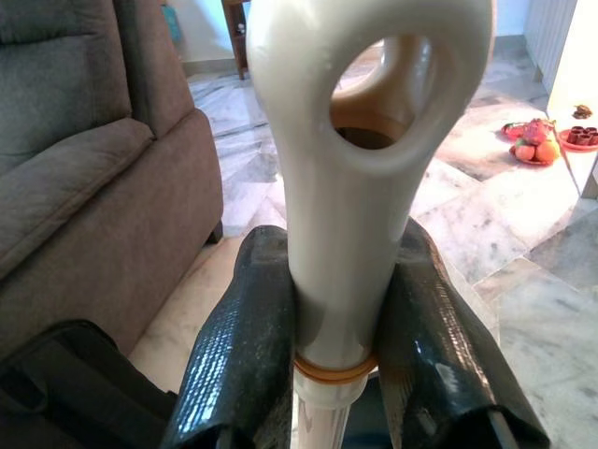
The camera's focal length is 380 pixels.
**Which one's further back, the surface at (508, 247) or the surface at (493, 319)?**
The surface at (508, 247).

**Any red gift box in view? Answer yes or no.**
No.

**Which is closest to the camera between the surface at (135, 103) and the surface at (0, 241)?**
The surface at (0, 241).

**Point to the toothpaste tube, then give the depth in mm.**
Not in view.

